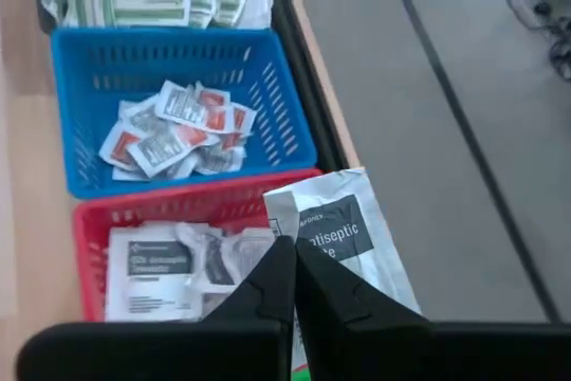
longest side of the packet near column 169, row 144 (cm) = 5.2
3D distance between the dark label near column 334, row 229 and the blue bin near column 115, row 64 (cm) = 20.8
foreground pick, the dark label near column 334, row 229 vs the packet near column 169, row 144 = dark label
